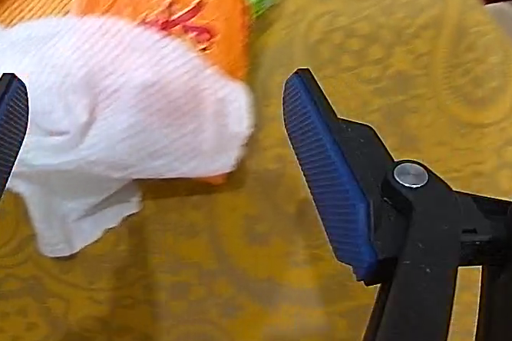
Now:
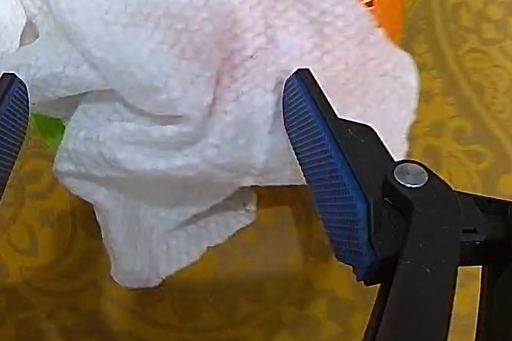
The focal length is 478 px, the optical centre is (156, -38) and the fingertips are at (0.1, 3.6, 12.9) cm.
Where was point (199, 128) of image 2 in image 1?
[77, 138]
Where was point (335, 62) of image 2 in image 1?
[173, 91]
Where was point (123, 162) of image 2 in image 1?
[30, 160]
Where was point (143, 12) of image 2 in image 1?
[42, 63]
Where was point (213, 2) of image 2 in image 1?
[86, 55]
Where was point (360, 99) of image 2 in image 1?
[193, 118]
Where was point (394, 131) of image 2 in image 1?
[232, 143]
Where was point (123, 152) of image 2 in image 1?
[30, 154]
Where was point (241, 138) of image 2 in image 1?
[102, 144]
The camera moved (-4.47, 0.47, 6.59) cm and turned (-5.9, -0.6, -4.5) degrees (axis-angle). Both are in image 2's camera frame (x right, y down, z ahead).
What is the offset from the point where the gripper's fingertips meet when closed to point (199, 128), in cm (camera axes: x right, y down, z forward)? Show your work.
Same point in image 1: (77, 138)
Lens distortion: large, but it has little effect on this depth
Without the rotation = (77, 138) rotated by (5.9, 0.6, 4.5) degrees = (73, 78)
Parallax in x = 73 - 199 = -126 px
Pixels from centre = 73 - 156 = -83 px
Depth = (focal length × move right - pixels from centre × move ahead) / parallax = (478 × (-4.47) - (-83) × 6.59) / (-126) = (-2136.66 - (-546.97)) / (-126) = -1589.69 / (-126) = 12.6 cm
Right of the camera ≈ 1.2 cm
Down from the camera ≈ 4.6 cm
Offset = (right, down, depth) - fingertips = (1.2, 4.6, 12.6) - (0.1, 3.6, 12.9) = (1.1, 1.0, -0.3) cm
Would closing now pinch that exact spot? yes
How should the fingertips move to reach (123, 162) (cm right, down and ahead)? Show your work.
Same point in image 1: (30, 160)
Lens distortion: too large to triangulate
Depth ≈ 11.9 cm
Right of the camera ≈ -0.9 cm
Down from the camera ≈ 5.3 cm
Offset = (right, down, depth) - fingertips = (-0.9, 5.3, 11.9) - (0.1, 3.6, 12.9) = (-1.0, 1.7, -1.0) cm
Would closing now pinch that exact spot? maybe
